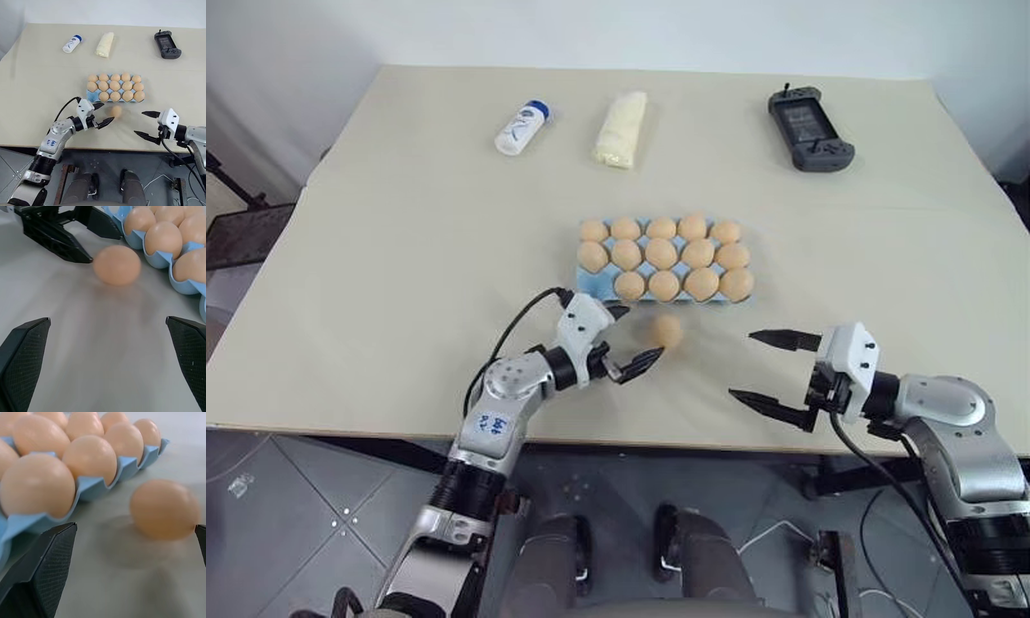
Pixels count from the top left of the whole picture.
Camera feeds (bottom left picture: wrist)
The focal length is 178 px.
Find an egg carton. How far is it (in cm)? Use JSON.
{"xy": [128, 464], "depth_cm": 16.1}
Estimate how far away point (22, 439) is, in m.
0.146
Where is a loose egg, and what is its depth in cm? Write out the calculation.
Position in the image: (164, 508)
Edge pixels: (130, 509), (199, 509)
Size in pixels = 199 - 130 = 69 px
True size: about 4.5 cm
Depth = focal length * true size / size in pixels = 178 * 4.5 / 69 = 11.6 cm
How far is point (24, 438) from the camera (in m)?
0.146
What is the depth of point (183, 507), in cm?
10.6
